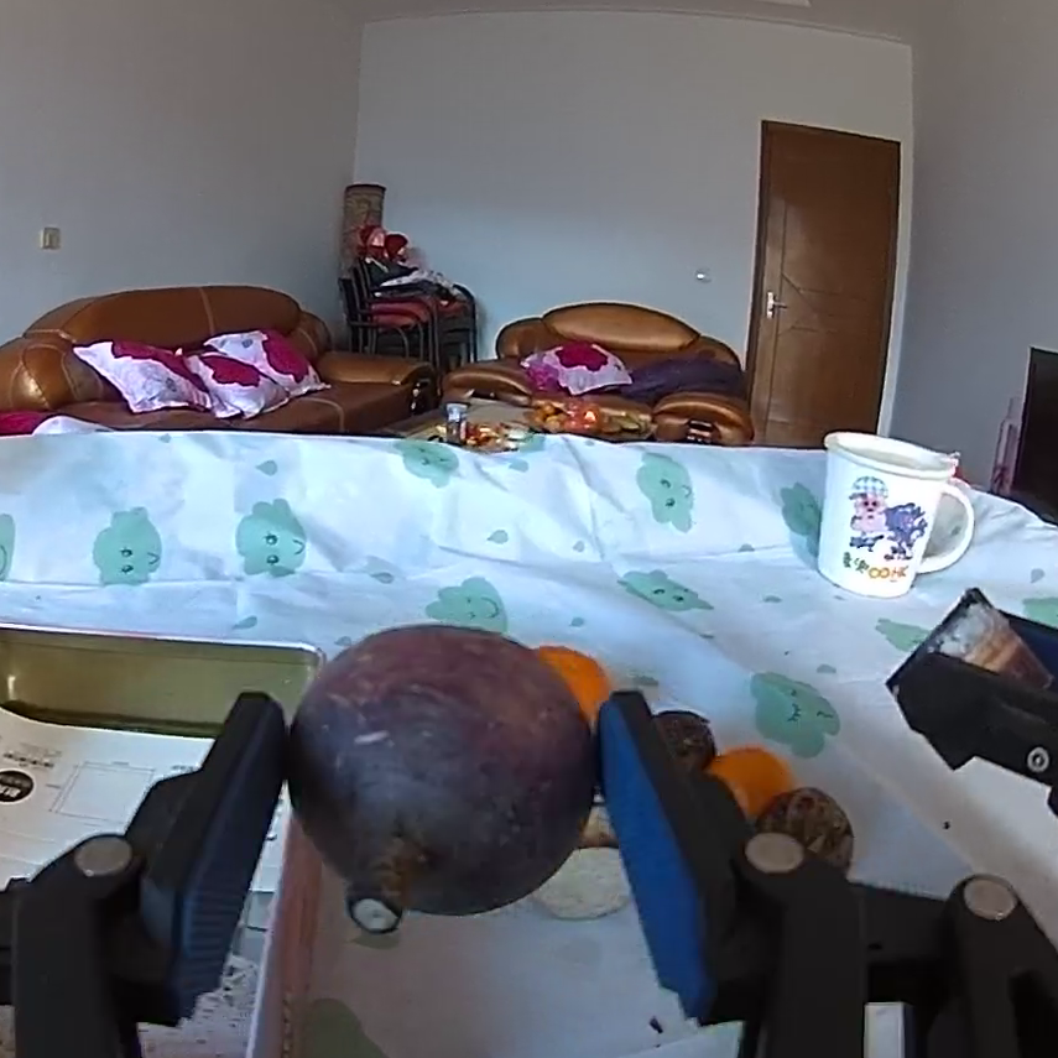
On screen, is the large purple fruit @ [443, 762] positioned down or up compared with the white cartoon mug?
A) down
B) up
A
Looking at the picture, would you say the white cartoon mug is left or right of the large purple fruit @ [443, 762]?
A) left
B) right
B
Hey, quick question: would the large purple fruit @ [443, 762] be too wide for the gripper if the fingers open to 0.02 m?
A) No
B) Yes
B
